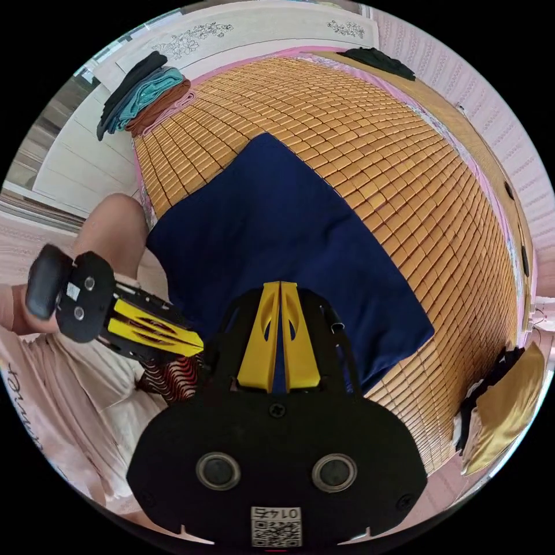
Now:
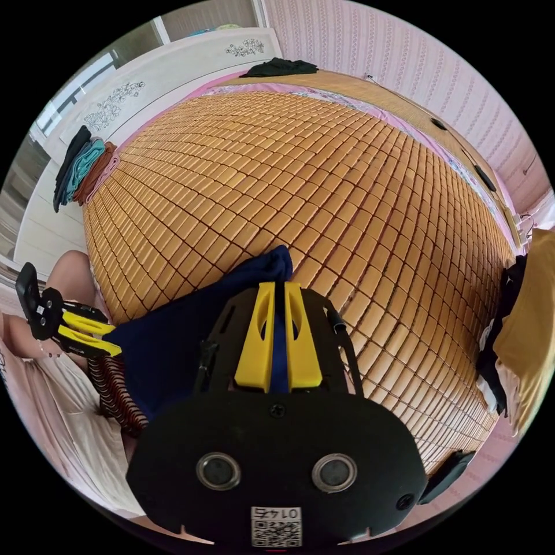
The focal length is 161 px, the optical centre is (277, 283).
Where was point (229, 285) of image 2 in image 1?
[377, 363]
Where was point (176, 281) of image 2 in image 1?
hidden
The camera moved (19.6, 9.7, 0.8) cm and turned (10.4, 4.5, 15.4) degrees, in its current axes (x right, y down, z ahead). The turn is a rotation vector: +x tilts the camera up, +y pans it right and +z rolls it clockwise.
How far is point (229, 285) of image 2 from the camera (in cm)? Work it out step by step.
In image 1: (377, 363)
Lens distortion: too large to triangulate
Depth ≈ 15.9 cm
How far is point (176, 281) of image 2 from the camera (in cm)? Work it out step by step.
In image 1: hidden, so can't triangulate
Depth ≈ 17.5 cm
